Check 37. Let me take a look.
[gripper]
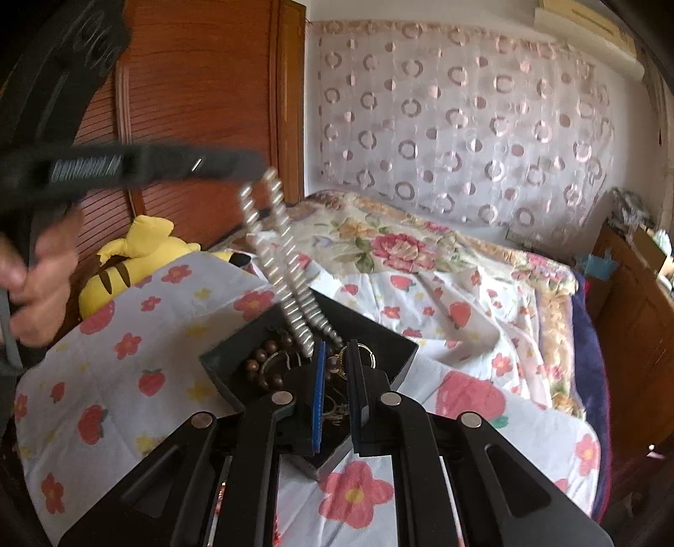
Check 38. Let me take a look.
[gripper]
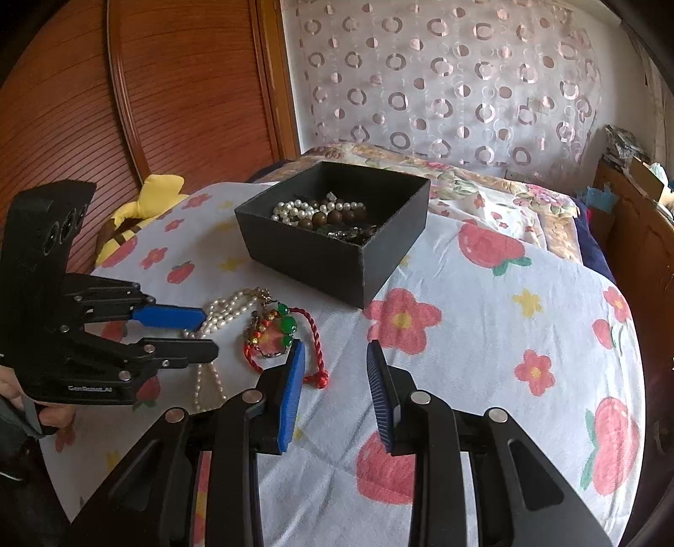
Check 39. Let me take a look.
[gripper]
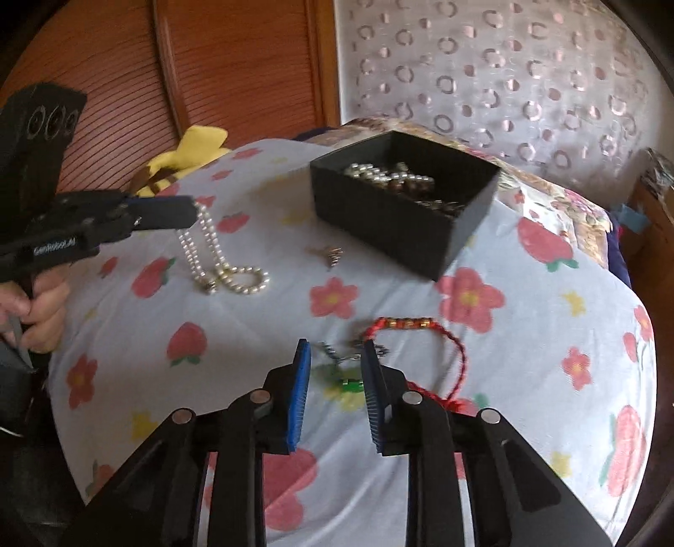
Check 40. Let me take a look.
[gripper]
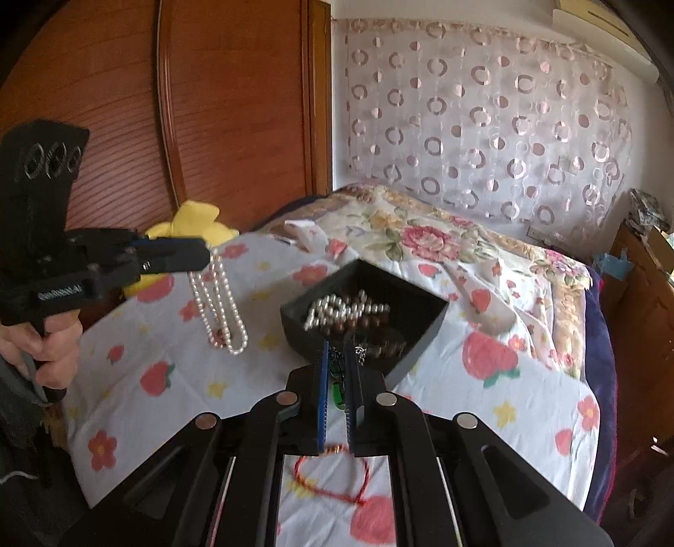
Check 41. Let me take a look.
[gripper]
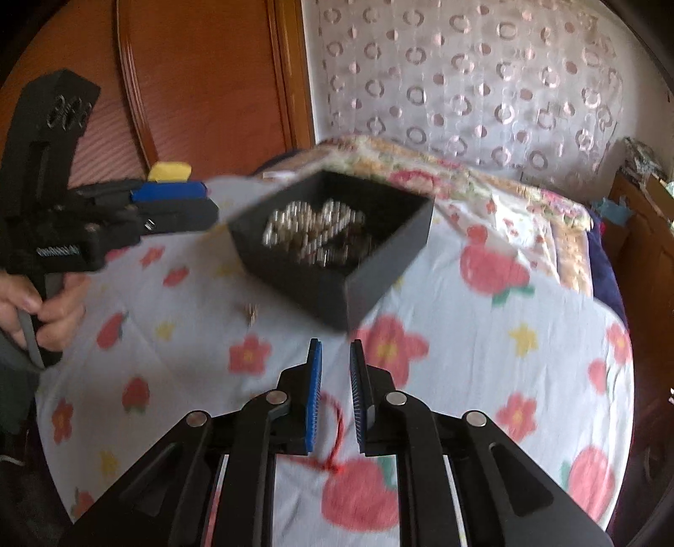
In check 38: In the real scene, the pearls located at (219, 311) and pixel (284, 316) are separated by 5.8 cm, point to point.
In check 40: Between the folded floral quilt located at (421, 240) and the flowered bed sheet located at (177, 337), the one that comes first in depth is the flowered bed sheet.
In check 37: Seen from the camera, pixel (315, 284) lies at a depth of 64.4 cm.
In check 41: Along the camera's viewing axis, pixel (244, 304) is 21.2 cm out.
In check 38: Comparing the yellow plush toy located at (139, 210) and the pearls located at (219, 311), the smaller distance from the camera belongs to the pearls.
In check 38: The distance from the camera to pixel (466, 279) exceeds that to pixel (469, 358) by 5.0 cm.
